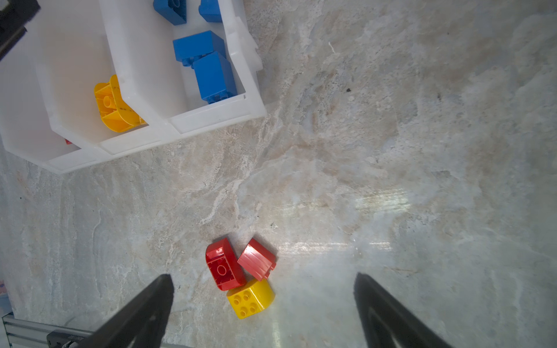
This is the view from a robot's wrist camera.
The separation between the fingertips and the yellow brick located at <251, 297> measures 180 millimetres.
